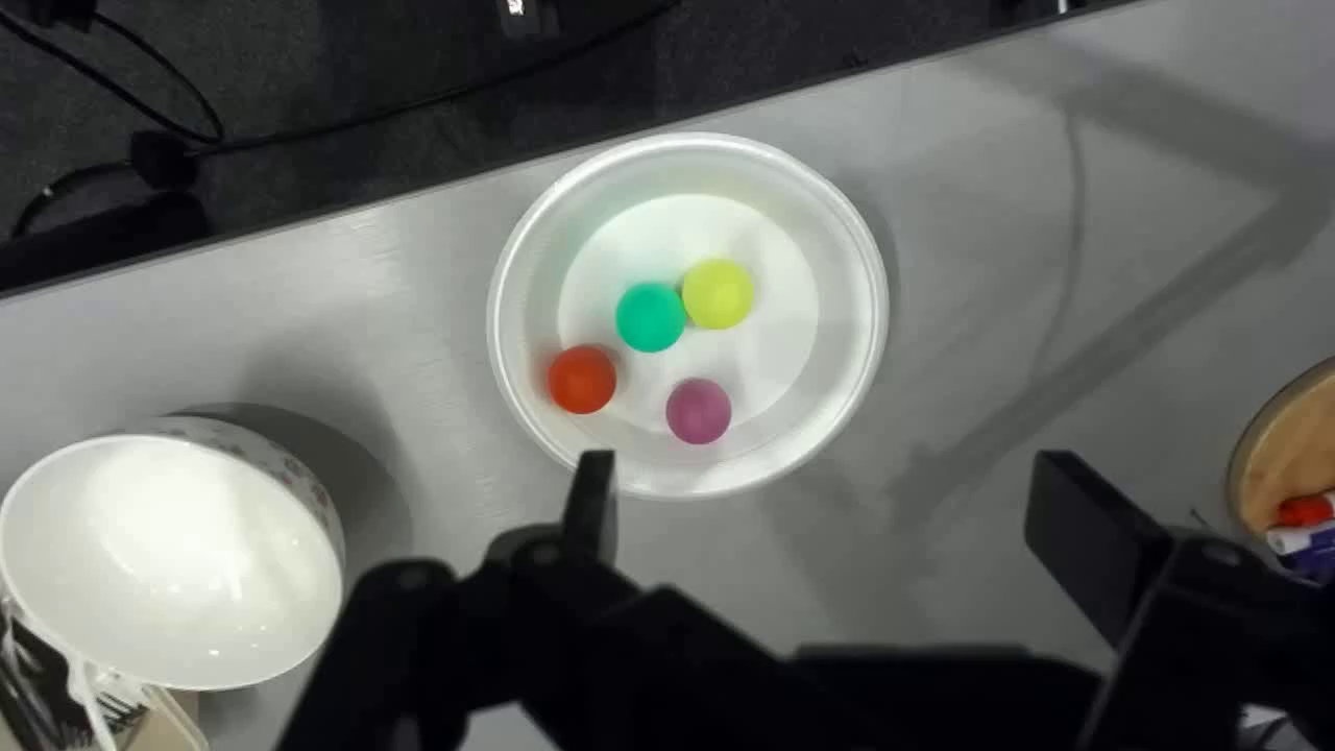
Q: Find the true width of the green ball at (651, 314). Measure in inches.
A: 1.5 inches
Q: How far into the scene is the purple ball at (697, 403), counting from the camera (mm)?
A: 442 millimeters
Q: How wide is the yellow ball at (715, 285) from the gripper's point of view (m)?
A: 0.039 meters
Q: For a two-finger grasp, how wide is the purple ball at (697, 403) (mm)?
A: 39 millimeters
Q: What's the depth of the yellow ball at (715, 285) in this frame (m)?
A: 0.413 meters
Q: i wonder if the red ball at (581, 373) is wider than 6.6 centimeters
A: no
